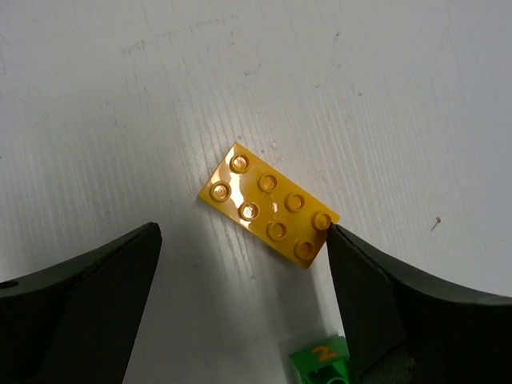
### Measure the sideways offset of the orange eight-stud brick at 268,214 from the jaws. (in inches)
right: 0.5

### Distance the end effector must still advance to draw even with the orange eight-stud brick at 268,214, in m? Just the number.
0.006

